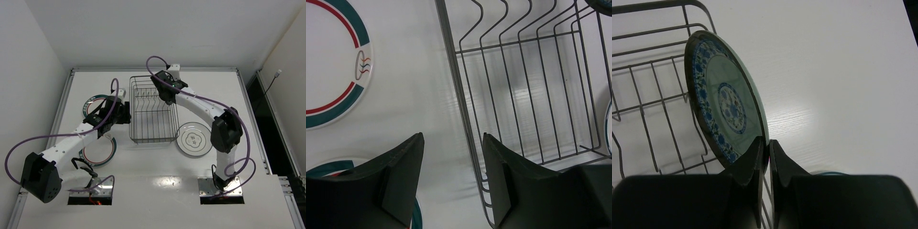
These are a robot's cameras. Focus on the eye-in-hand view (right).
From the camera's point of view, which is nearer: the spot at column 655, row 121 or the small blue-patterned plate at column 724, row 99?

the small blue-patterned plate at column 724, row 99

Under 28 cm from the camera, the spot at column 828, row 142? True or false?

false

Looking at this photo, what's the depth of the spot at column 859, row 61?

roughly 39.2 cm

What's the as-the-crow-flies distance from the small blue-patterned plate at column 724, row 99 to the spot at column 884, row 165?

roughly 35.0 cm

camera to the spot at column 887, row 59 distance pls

roughly 41.0 cm

